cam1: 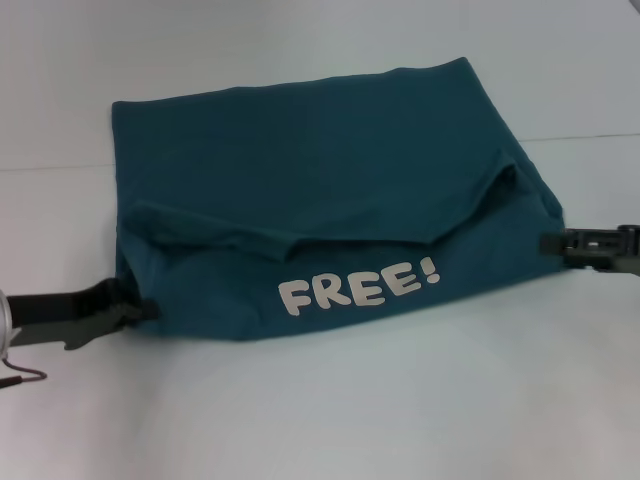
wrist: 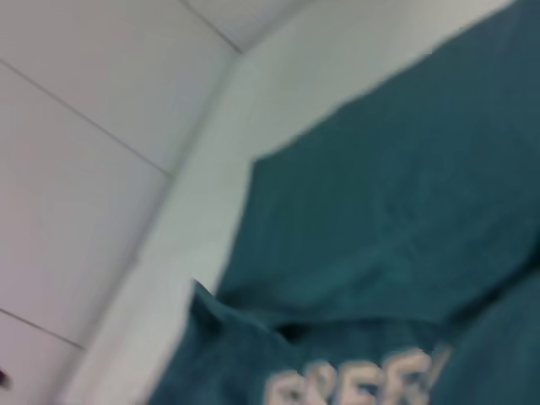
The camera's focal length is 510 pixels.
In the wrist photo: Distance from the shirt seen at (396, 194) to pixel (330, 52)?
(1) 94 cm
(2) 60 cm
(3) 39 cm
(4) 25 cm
(3)
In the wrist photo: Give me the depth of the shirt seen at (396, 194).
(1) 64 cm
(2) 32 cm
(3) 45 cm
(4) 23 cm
(3)
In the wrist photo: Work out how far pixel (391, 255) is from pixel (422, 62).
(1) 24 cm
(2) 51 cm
(1)
